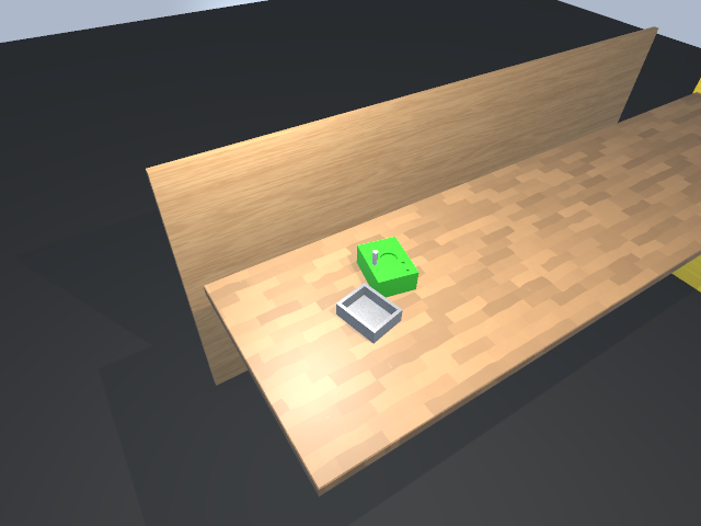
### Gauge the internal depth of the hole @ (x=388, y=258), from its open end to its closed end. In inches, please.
about 0.2 inches

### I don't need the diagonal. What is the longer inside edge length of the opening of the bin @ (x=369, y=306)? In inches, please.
about 3.6 inches

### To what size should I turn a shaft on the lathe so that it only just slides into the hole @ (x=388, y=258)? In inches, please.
about 1.5 inches

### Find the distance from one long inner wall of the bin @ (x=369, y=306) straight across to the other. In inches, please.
about 2.7 inches

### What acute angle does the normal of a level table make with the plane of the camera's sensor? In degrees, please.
about 44 degrees

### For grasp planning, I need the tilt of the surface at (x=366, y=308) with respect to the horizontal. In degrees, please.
about 0 degrees

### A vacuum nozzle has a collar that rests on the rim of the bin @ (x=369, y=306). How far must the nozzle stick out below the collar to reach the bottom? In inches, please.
about 1.1 inches

